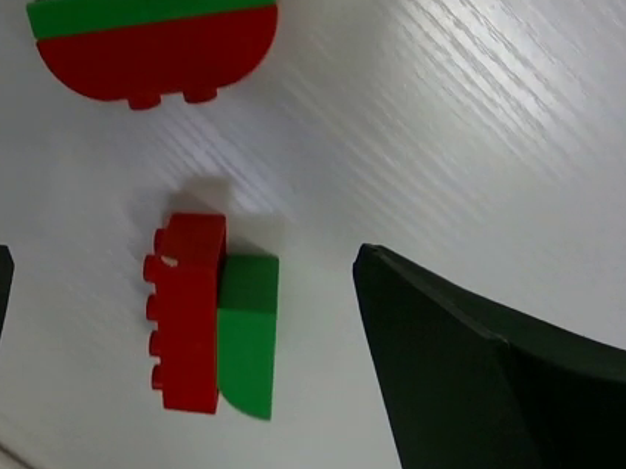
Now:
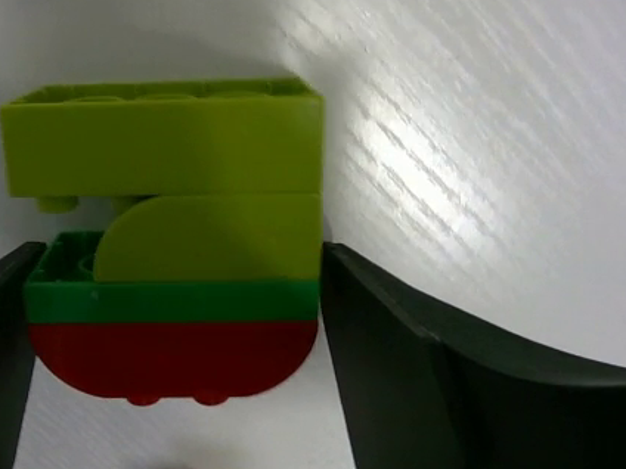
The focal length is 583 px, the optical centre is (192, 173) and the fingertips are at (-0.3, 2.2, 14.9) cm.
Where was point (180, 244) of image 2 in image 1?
out of view
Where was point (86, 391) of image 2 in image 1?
[91, 96]
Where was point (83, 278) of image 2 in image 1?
out of view
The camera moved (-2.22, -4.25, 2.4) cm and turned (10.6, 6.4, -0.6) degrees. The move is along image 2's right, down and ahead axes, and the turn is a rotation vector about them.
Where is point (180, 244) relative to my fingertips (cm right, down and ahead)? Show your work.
Match in image 1: out of view, so can't triangulate
Estimated depth ≈ 11.8 cm
Right of the camera = (x − centre x) × depth / focal length = (180 − 192) × 11.8 / 583 = -0.2 cm
Down from the camera = (y − centre y) × depth / focal length = (244 − 173) × 11.8 / 583 = 1.4 cm
Offset = (right, down, depth) − fingertips = (-0.2, 1.4, 11.8) − (-0.3, 2.2, 14.9) = (0.1, -0.8, -3.1) cm
Between the fingers? no
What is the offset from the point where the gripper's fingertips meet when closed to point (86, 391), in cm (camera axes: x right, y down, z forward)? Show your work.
Match in image 1: (91, 96)
Lens distortion: small
Without the rotation = (91, 96) rotated by (-10.6, -6.4, 0.6) degrees = (23, 202)
Shift in y = 202 − 391 = -189 px
Pixels from centre = 202 − 173 = 29 px
Depth = (focal length × move down − pixels from centre × move ahead) / shift = (583 × (-4.25) − 29 × 2.4) / (-189) = (-2477.75 − 69.6) / (-189) = -2547.35 / (-189) = 13.5 cm
Right of the camera = (x − centre x) × depth / focal length = (86 − 192) × 13.5 / 583 = -2.5 cm
Down from the camera = (y − centre y) × depth / focal length = (391 − 173) × 13.5 / 583 = 5.0 cm
Offset = (right, down, depth) − fingertips = (-2.5, 5.0, 13.5) − (-0.3, 2.2, 14.9) = (-2.2, 2.8, -1.4) cm
Between the fingers? maybe
